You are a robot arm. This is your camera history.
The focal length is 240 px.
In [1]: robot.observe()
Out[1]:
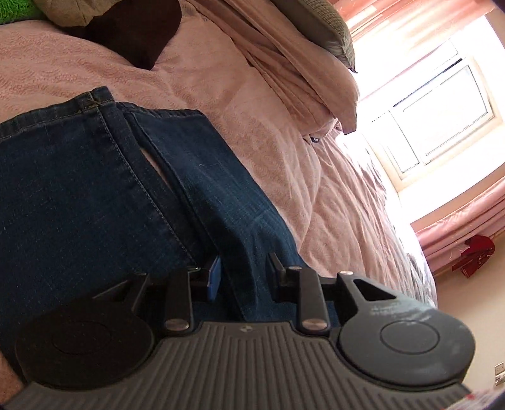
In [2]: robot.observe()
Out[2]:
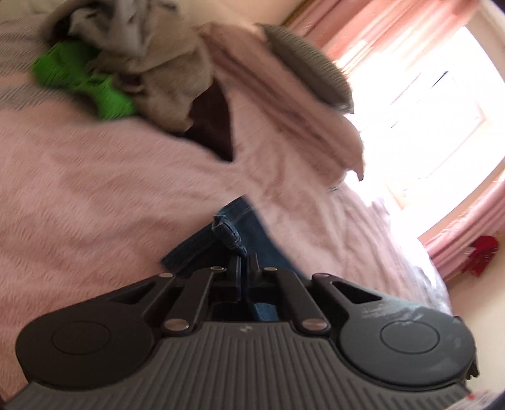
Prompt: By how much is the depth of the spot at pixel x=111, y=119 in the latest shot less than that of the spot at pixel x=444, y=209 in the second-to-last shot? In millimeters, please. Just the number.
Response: 1226

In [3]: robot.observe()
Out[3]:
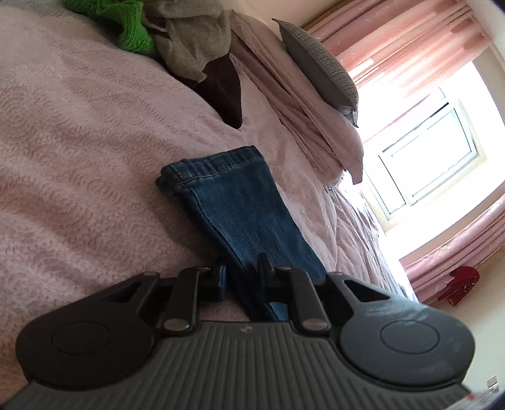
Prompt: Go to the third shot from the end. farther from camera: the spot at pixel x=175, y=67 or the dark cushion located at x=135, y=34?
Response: spot at pixel x=175, y=67

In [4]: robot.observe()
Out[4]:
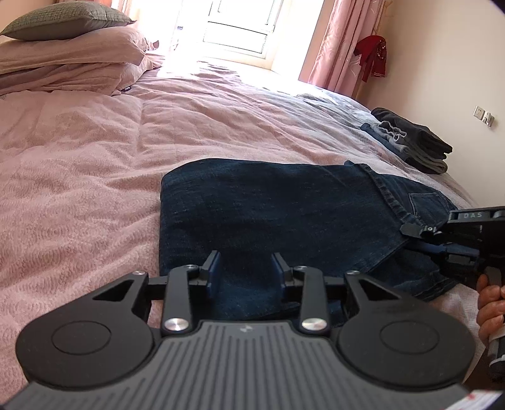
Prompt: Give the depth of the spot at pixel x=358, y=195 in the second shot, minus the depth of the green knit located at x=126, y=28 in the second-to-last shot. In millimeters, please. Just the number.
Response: 665

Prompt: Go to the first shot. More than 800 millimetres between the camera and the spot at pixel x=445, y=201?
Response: yes

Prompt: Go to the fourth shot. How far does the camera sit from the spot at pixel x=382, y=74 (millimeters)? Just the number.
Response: 1701

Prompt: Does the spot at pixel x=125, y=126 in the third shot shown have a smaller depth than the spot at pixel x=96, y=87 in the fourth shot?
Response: yes

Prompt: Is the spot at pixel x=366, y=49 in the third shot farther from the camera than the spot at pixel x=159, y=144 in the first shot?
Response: yes

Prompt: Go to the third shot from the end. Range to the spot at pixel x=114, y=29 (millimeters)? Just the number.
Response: 180

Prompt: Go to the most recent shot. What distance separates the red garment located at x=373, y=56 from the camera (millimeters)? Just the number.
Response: 1599

